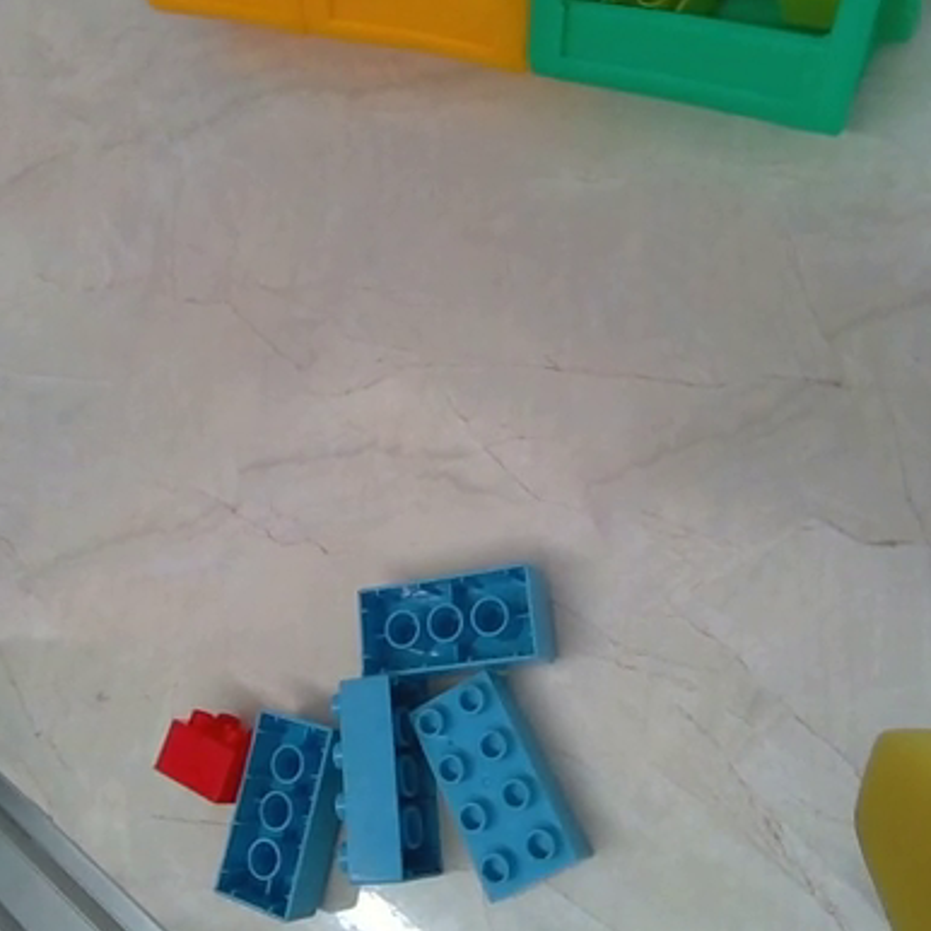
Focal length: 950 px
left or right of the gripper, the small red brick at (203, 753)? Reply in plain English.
To reach the small red brick at (203, 753), the hand has to go left.
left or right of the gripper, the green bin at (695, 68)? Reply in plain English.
To reach the green bin at (695, 68), the hand has to go right.
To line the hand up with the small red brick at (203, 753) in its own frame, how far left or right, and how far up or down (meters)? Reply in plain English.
To line the gripper up with the small red brick at (203, 753) in its own frame, it should move 0.062 meters to the left and 0.181 meters down.
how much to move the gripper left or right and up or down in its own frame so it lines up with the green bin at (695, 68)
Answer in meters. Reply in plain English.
To center the green bin at (695, 68) on the tool axis, the gripper moves 0.110 meters to the right and 0.040 meters up.
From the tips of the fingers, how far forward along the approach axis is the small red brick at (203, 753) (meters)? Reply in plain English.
The gripper's remaining advance to be level with the small red brick at (203, 753) is 0.184 meters.
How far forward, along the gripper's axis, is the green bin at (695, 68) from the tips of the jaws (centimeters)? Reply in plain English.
The axial distance from the jaws to the green bin at (695, 68) is 28.1 centimeters.
